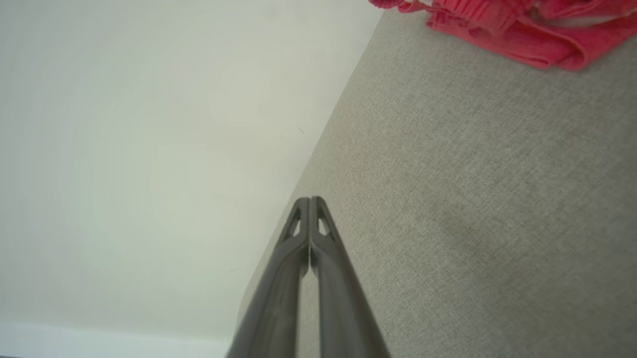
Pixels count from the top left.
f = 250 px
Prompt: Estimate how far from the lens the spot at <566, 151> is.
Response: 4.7 in

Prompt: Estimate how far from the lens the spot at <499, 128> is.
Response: 6.0 in

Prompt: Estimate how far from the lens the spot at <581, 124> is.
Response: 4.6 in

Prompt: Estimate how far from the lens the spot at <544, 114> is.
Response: 5.2 in

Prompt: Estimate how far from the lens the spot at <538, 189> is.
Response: 4.9 in

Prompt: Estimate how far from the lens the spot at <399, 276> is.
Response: 7.2 in

